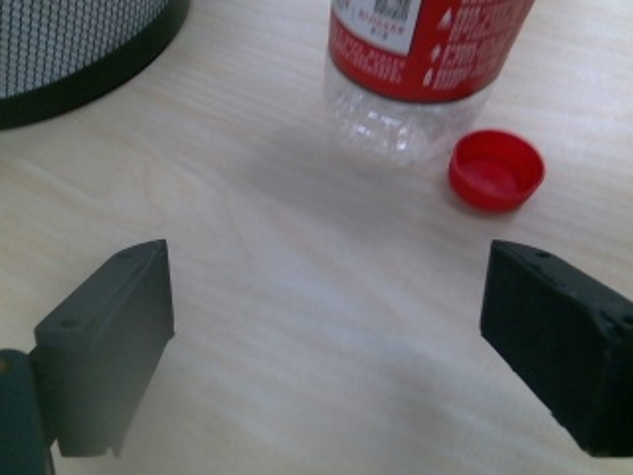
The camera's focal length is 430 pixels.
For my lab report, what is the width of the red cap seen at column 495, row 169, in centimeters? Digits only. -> 3.5
